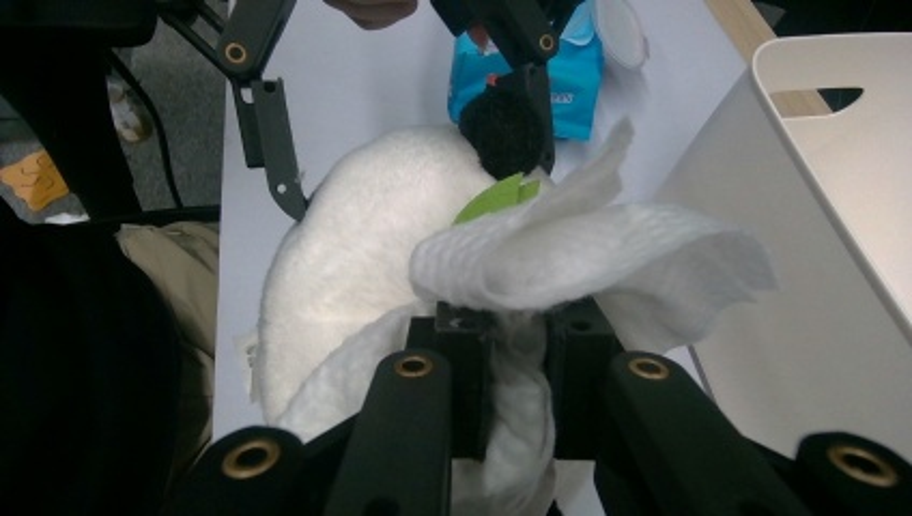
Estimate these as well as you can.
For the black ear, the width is 2.3 cm.
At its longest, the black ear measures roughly 3.3 cm.
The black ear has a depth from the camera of 16.1 cm.
